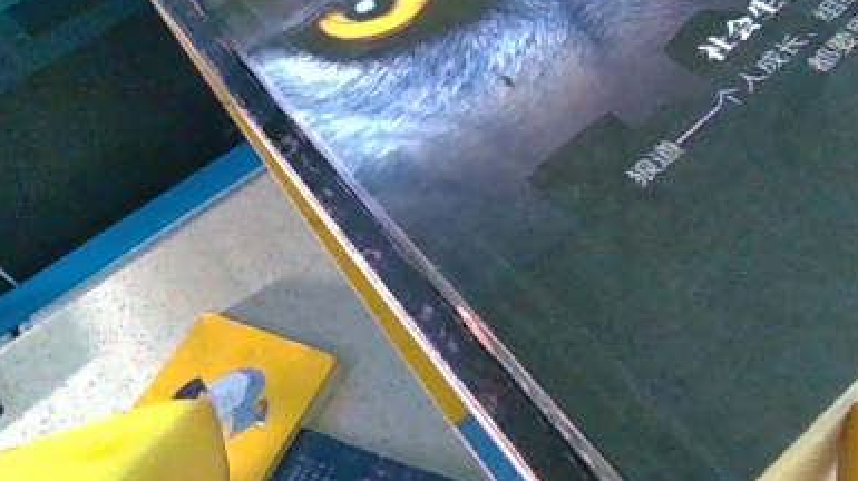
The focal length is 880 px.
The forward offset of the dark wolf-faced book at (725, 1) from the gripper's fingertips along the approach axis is 52 mm.
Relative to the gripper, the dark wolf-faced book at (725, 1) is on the right.
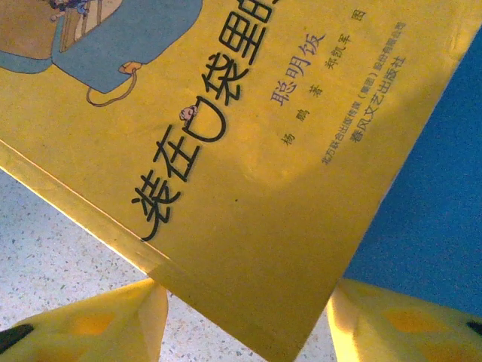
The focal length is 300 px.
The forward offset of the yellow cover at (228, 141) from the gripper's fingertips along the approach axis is 16 mm.
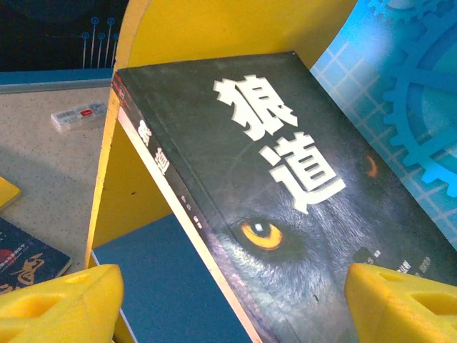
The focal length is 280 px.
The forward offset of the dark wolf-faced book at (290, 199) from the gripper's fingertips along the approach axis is 56 mm.
